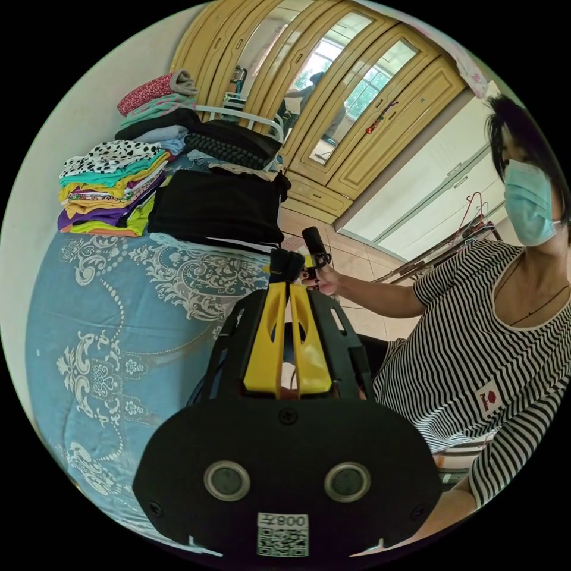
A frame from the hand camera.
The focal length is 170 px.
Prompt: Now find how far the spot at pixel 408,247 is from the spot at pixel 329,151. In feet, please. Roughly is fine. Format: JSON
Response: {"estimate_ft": 8}

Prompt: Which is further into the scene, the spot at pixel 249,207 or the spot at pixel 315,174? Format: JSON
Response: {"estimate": "spot at pixel 315,174"}

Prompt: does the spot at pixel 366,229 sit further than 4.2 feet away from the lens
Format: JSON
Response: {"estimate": true}

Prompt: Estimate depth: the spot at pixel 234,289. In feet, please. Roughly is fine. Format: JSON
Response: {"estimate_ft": 2}

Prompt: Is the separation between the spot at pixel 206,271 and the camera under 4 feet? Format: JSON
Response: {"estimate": true}

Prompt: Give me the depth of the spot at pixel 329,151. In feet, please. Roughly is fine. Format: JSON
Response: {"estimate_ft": 4}

